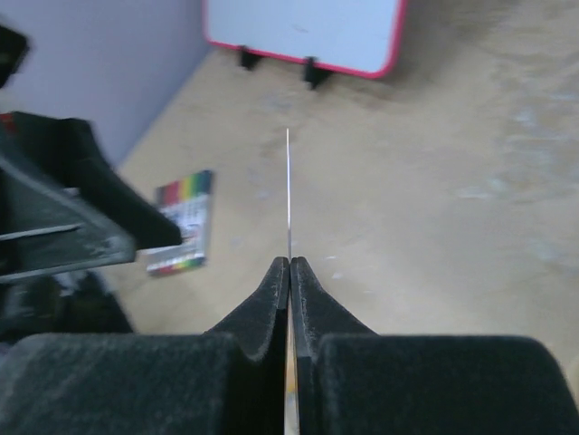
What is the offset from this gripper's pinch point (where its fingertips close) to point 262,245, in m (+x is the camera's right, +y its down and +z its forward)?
(-0.032, 0.015, 0.319)

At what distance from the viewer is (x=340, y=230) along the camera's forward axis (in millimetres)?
422

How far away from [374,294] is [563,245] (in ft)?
0.527

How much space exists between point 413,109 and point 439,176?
0.093 metres

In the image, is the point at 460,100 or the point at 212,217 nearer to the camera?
the point at 460,100

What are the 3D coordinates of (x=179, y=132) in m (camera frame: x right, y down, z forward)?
(-0.182, -0.140, 0.654)

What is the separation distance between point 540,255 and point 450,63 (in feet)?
0.774

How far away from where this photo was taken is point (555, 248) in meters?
0.311

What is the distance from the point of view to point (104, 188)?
10.79 inches

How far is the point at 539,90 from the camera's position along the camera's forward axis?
37.1 centimetres

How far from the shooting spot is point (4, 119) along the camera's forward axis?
0.239 m

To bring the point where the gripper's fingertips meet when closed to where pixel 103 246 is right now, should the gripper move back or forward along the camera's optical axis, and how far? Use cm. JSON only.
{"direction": "forward", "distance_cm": 6.3}

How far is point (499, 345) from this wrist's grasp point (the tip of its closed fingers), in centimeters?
11.8

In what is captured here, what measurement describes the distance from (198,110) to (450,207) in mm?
445

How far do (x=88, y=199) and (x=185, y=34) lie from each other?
53.9 cm

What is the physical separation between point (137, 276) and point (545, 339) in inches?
19.37

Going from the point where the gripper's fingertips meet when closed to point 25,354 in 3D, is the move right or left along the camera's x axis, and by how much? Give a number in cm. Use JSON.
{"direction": "left", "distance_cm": 2.3}

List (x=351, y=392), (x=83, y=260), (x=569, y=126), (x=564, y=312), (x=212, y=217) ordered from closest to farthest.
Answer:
(x=351, y=392) → (x=83, y=260) → (x=564, y=312) → (x=569, y=126) → (x=212, y=217)

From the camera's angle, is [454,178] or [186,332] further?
[186,332]

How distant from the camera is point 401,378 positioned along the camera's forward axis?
31mm

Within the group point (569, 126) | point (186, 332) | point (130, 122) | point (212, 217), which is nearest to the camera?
point (569, 126)

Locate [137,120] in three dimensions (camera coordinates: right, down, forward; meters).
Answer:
(-0.281, -0.178, 0.732)

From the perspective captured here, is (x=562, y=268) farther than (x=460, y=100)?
No

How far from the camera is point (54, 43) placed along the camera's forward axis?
60.0 centimetres

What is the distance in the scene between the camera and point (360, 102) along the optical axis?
0.480 m

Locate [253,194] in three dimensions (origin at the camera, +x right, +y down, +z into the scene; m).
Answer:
(-0.046, -0.030, 0.510)

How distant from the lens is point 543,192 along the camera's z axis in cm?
33.4
